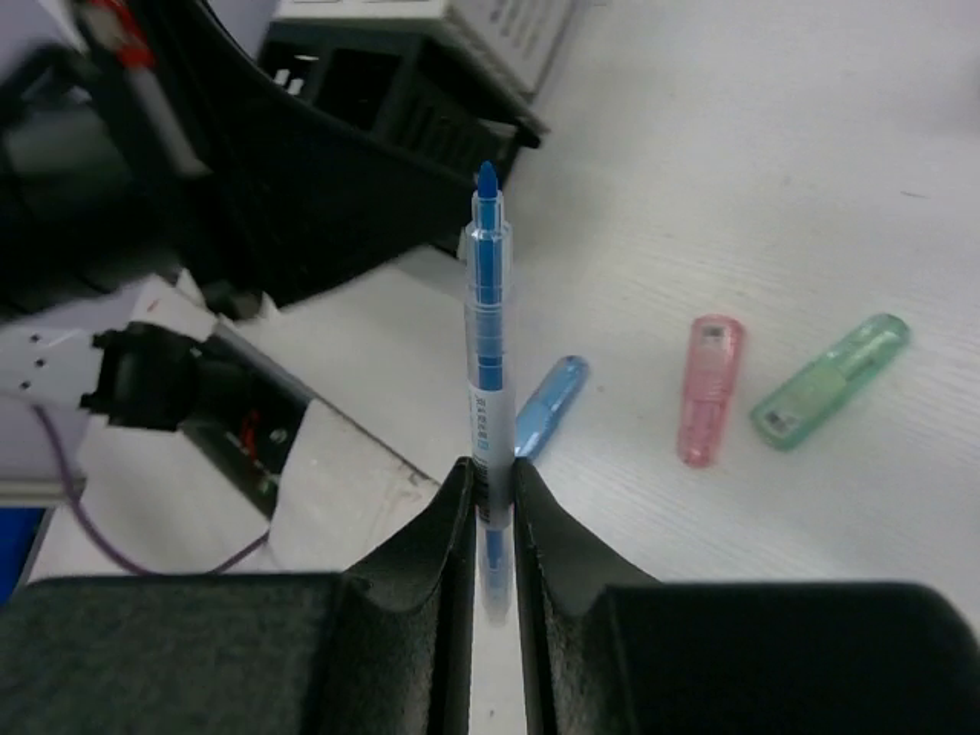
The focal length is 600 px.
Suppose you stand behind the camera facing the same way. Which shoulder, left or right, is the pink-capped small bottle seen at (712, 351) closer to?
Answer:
right
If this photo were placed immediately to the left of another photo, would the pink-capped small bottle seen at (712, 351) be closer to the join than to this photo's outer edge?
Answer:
yes
